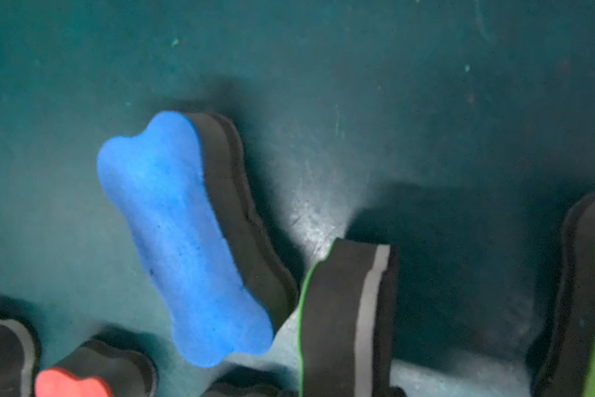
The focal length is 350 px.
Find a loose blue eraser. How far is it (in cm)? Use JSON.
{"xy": [185, 240], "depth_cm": 10.4}
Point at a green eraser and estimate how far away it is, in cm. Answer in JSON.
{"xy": [344, 321], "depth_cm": 8.2}
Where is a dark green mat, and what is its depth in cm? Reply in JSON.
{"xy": [416, 45], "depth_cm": 9.9}
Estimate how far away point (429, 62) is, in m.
0.099
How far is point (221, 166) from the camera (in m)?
0.103
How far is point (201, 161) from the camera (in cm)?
9.8
